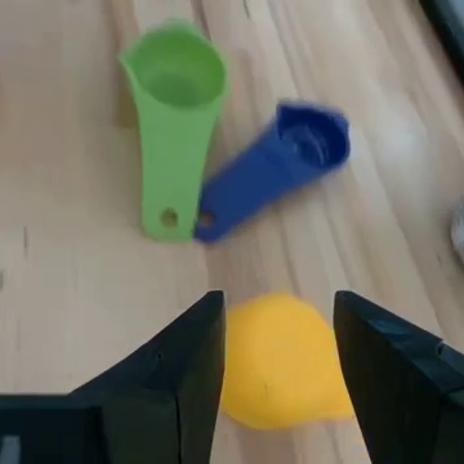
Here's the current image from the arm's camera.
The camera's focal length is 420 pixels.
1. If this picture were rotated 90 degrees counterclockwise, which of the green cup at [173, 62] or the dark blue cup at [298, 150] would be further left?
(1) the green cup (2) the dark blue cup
(1) the green cup
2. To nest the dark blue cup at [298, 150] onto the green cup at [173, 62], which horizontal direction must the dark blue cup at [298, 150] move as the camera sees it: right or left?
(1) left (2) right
(1) left
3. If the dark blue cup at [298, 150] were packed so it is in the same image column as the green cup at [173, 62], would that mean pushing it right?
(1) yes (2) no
(2) no
